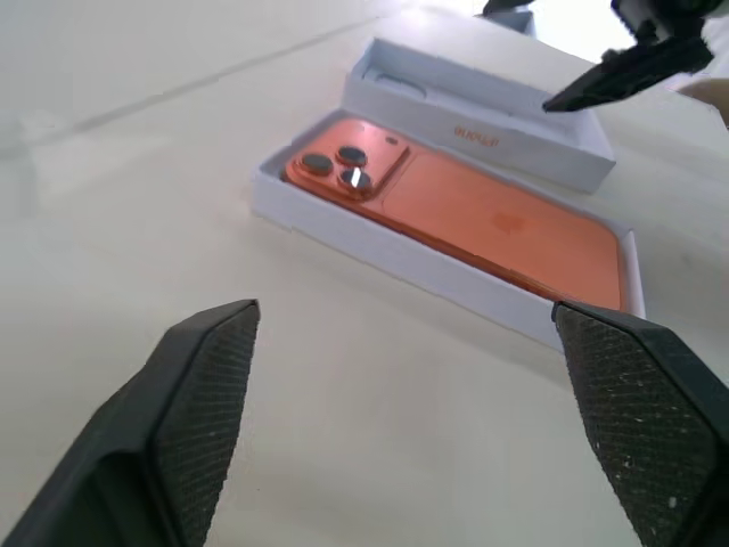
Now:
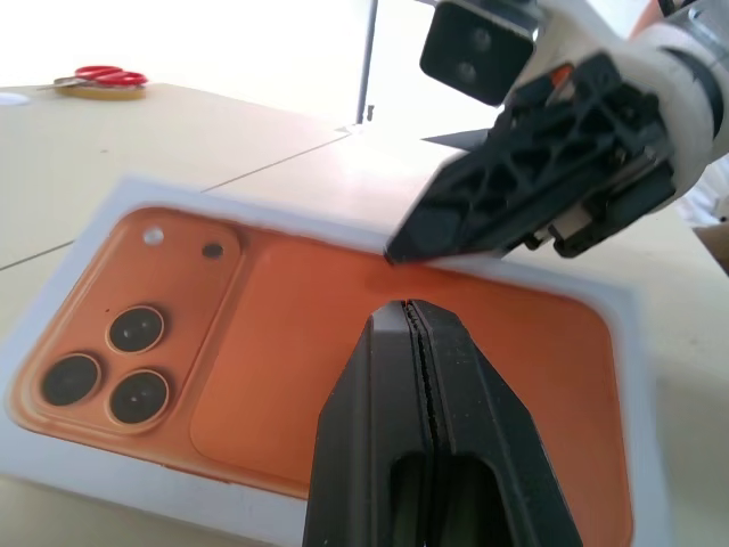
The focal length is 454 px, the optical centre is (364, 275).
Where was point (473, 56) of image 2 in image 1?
out of view
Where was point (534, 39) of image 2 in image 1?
out of view
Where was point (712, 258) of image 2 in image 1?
out of view
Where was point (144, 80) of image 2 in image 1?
out of view
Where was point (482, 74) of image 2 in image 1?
out of view
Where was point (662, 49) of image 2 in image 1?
out of view
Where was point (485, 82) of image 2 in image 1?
out of view
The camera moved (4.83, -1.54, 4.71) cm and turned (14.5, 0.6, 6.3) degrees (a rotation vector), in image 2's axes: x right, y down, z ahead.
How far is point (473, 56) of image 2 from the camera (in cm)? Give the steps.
In image 1: out of view, so can't triangulate
Estimated depth ≈ 16.8 cm
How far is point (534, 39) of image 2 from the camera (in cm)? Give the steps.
In image 1: out of view, so can't triangulate
Estimated depth ≈ 15.8 cm
